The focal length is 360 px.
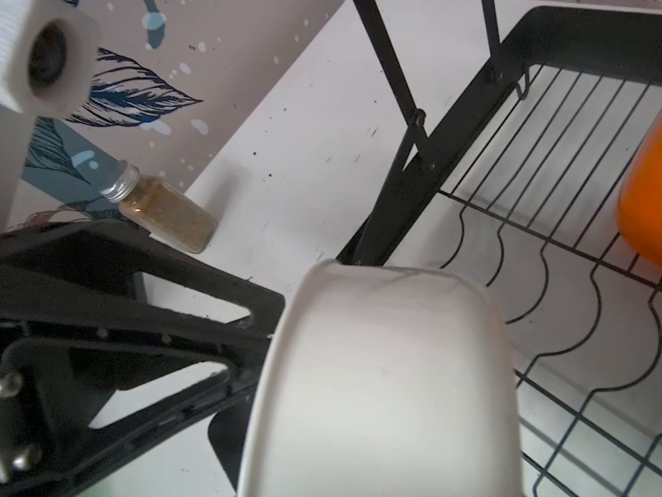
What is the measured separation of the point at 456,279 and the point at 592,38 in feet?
0.991

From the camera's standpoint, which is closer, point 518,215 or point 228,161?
point 518,215

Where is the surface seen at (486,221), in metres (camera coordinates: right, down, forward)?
(0.124, -0.020, 0.275)

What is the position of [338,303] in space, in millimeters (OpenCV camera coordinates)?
(2, 12, 81)

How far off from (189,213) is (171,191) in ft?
0.098

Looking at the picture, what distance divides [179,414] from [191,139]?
0.566 meters

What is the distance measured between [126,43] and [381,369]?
1.949 ft

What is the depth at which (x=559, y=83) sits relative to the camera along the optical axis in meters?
0.300

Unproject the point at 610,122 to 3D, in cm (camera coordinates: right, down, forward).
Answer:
(21.8, -9.2, 26.1)

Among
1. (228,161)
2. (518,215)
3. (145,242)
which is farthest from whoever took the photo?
(228,161)

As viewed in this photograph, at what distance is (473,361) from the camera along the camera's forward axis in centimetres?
6.9

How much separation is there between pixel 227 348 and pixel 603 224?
253 millimetres

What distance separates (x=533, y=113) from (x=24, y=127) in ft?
1.075

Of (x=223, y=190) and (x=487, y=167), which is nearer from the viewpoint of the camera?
(x=487, y=167)

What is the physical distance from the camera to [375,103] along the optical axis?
45.2 centimetres

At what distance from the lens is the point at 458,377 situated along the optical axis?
6.6 cm

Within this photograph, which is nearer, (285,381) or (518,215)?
(285,381)

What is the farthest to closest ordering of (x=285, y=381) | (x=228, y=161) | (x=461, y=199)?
(x=228, y=161)
(x=461, y=199)
(x=285, y=381)

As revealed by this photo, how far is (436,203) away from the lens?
306mm

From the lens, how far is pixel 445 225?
0.292m

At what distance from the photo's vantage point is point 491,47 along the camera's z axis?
0.909 feet

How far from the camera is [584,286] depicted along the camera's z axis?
21.9 cm

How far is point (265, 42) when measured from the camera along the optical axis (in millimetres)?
623
